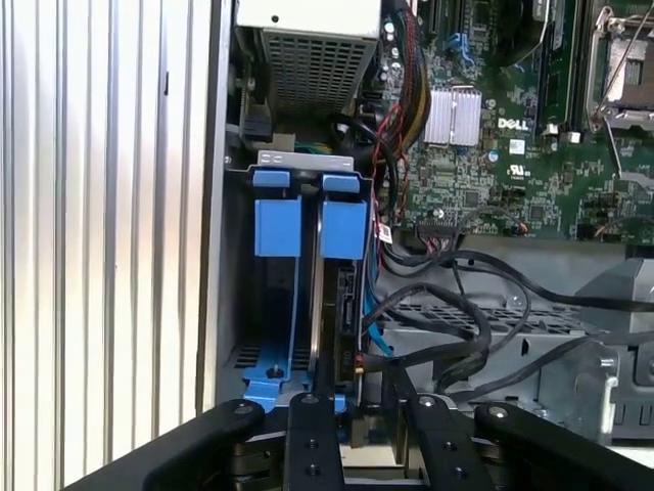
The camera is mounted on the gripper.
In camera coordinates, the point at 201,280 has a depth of 177 mm.
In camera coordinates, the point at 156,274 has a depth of 328 mm.
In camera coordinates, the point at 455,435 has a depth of 90 mm.
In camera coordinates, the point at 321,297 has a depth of 199 mm.
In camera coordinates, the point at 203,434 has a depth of 93 mm.
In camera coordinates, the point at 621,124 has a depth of 332 mm.
